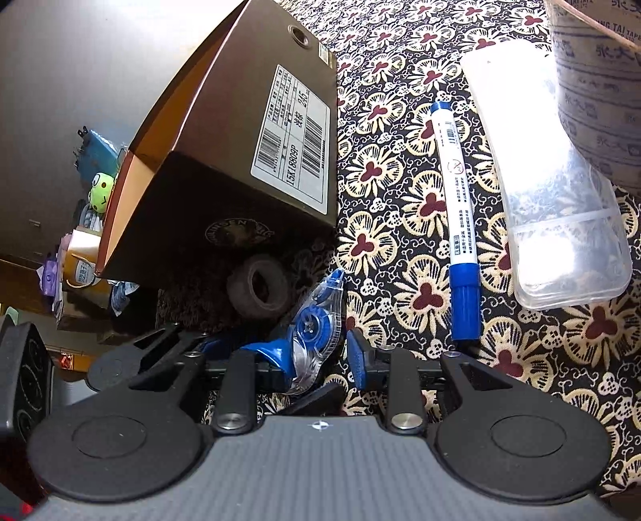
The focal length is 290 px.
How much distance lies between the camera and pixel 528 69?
0.10 m

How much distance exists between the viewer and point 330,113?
21.3cm

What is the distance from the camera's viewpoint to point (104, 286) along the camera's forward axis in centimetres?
77.8

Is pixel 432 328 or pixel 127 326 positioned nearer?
pixel 432 328

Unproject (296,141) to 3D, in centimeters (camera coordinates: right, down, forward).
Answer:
(-1.6, -7.3, 17.2)

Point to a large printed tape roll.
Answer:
(600,80)

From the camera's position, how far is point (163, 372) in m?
0.07

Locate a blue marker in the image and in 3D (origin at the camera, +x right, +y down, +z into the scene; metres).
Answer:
(456, 225), at (0.062, -0.017, 0.127)

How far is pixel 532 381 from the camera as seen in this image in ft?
0.32

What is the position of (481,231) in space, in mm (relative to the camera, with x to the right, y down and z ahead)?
(78, -15, 131)

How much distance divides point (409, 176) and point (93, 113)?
0.98 metres

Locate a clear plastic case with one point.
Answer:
[552,180]

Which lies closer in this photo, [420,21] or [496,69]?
[496,69]

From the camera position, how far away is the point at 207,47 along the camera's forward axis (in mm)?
229

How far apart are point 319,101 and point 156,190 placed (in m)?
0.14

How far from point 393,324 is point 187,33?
75.8cm

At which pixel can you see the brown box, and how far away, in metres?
[240, 140], 0.140 metres

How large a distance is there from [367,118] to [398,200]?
0.07m

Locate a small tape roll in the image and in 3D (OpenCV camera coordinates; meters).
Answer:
(258, 289), at (-0.042, 0.019, 0.198)

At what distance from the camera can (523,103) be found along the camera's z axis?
0.347 feet

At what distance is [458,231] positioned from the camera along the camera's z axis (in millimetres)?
126

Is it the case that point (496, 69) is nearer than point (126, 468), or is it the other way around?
point (126, 468)
